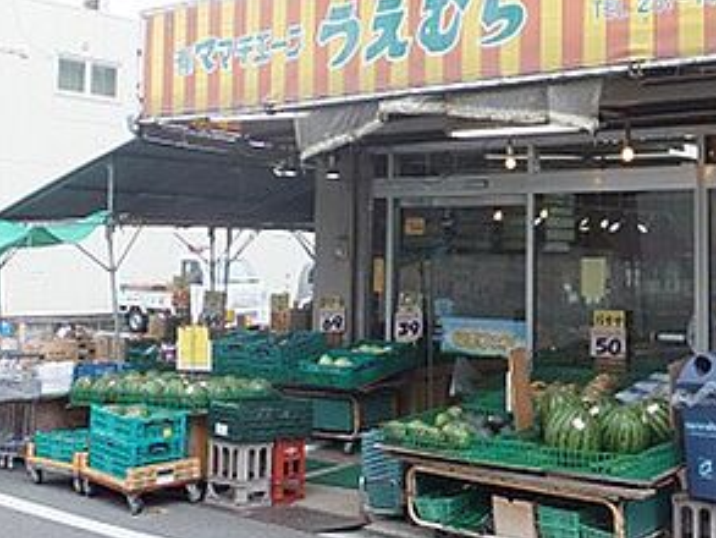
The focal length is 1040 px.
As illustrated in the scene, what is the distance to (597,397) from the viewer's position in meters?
7.88

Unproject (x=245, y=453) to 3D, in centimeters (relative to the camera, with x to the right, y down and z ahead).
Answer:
(-94, 155, 906)

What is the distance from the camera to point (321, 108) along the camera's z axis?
29.0 feet

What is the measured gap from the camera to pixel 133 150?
1246 centimetres

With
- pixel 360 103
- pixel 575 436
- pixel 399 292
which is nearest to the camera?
pixel 575 436

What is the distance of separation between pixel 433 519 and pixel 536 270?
3.85 m

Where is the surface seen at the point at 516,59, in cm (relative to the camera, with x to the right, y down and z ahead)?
(114, -150, 732)

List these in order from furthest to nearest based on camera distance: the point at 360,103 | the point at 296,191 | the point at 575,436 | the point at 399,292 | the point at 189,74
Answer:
the point at 296,191, the point at 399,292, the point at 189,74, the point at 360,103, the point at 575,436

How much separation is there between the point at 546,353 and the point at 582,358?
439 millimetres

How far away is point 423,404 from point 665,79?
5.37 metres

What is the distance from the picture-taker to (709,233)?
916cm

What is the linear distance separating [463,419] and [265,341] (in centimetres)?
518

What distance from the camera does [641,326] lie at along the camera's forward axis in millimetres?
9903

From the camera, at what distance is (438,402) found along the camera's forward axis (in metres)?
11.7

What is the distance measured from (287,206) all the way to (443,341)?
16.5ft

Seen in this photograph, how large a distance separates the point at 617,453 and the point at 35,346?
7776 mm

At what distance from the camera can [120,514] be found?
882cm

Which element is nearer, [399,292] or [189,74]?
[189,74]

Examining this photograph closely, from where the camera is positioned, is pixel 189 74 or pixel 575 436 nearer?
pixel 575 436

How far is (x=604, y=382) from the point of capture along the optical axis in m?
8.48

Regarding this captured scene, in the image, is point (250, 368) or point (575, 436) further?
point (250, 368)

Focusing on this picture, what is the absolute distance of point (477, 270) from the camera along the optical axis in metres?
11.4

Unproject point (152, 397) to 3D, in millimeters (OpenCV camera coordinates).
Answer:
(-1818, 1136, 9598)
